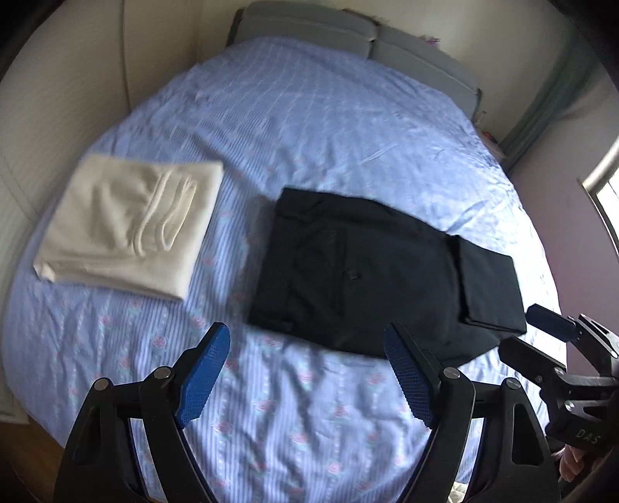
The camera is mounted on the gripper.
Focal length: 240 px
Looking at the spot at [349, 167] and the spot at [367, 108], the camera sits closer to the spot at [349, 167].
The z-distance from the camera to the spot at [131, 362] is 23.0 centimeters.
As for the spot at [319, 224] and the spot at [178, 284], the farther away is the spot at [319, 224].
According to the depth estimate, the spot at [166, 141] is 41.4 centimeters from the camera.
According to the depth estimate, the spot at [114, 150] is 38.0 centimeters from the camera.
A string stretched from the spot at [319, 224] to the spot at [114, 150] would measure 51.7 centimeters.
